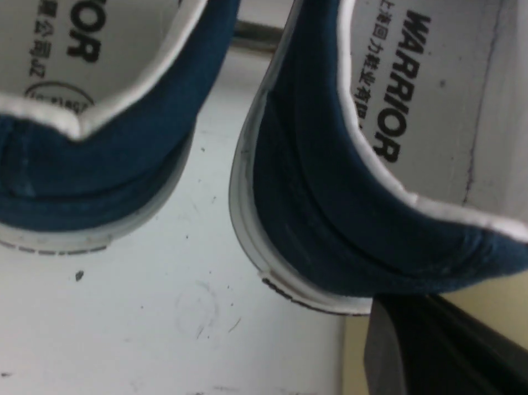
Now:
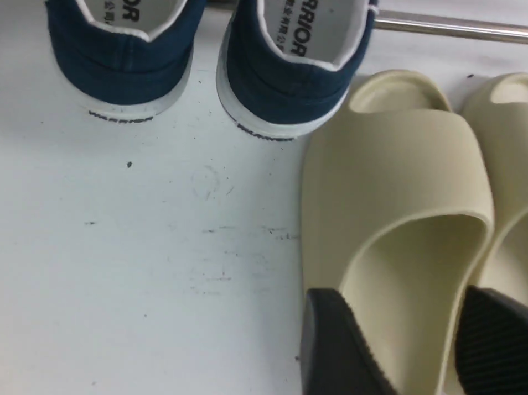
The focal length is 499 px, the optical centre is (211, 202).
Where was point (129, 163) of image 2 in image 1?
[80, 273]
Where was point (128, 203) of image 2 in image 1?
[72, 336]
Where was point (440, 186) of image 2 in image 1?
out of view
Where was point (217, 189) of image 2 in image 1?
[214, 321]
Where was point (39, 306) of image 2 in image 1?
out of view
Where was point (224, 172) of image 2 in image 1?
[228, 295]
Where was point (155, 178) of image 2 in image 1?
[119, 298]
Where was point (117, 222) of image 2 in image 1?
[49, 368]
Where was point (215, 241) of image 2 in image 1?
out of view
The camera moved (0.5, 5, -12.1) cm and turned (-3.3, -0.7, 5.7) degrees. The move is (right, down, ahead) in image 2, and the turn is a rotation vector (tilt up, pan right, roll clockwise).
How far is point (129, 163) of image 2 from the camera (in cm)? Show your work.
Same point in image 1: (80, 273)
Lens distortion: small
Without the rotation = (80, 273) rotated by (3.3, 0.7, -5.7) degrees = (94, 256)
Disparity in y = 256 - 163 = 93 px
Pixels from centre = 256 - 202 = 54 px
Depth = (focal length * move down - pixels from centre * move ahead) / disparity = (499 * 5 - 54 * (-12.1)) / 93 = (2495 - (-653.4)) / 93 = 3148.4 / 93 = 33.9 cm
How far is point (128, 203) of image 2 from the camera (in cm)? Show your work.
Same point in image 1: (72, 336)
Lens distortion: small
Without the rotation = (72, 336) rotated by (3.3, 0.7, -5.7) degrees = (93, 318)
Disparity in y = 318 - 203 = 115 px
Pixels from centre = 318 - 202 = 116 px
Depth = (focal length * move down - pixels from centre * move ahead) / disparity = (499 * 5 - 116 * (-12.1)) / 115 = (2495 - (-1403.6)) / 115 = 3898.6 / 115 = 33.9 cm
